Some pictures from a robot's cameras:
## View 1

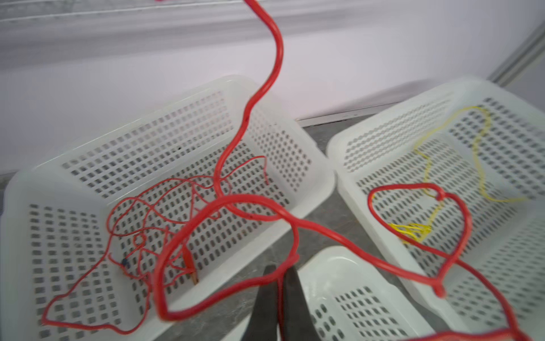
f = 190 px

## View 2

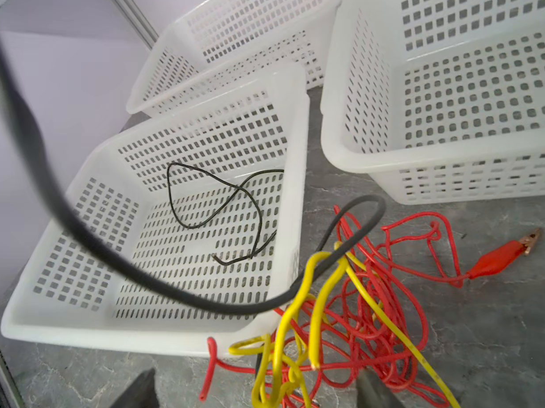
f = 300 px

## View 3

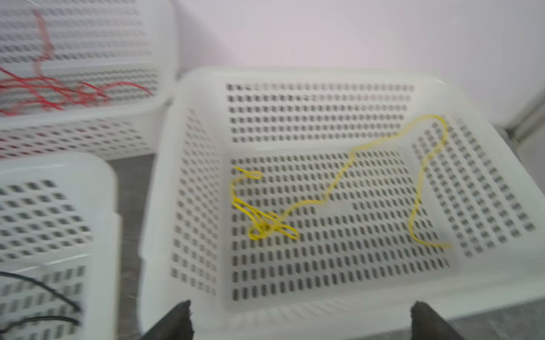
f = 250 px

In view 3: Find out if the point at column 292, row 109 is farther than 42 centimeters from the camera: no
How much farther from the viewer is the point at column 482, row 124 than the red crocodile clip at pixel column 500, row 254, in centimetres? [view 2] The point at column 482, row 124 is farther from the camera than the red crocodile clip at pixel column 500, row 254 by 6.0 centimeters.
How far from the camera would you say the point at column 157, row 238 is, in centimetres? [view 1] The camera is separated from the point at column 157, row 238 by 30.0 centimeters.
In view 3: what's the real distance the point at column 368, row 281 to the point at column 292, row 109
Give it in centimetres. The vector from the point at column 368, row 281 to the point at column 292, row 109 has a length of 21.4 centimeters.
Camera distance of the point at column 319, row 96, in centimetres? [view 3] The depth at the point at column 319, row 96 is 31.8 centimeters.
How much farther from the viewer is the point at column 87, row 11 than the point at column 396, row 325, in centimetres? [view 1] The camera's distance to the point at column 87, row 11 is greater than its distance to the point at column 396, row 325 by 4.9 centimeters.
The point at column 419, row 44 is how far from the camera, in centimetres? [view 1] The z-distance from the camera to the point at column 419, row 44 is 37.6 centimeters.
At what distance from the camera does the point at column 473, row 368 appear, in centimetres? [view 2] The depth of the point at column 473, row 368 is 20.2 centimeters.
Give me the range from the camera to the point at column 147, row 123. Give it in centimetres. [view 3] The camera is separated from the point at column 147, row 123 by 28.7 centimeters.
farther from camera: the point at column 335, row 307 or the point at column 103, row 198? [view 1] Measured from the camera, the farther of the point at column 335, row 307 and the point at column 103, row 198 is the point at column 103, row 198.
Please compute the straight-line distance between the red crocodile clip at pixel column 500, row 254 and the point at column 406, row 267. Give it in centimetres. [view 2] The Euclidean distance from the red crocodile clip at pixel column 500, row 254 to the point at column 406, row 267 measures 6.3 centimeters.
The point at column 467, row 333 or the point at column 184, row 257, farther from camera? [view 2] Given the point at column 467, row 333 and the point at column 184, row 257, the farther one from the lens is the point at column 184, row 257.
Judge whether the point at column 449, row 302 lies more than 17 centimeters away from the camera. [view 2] yes
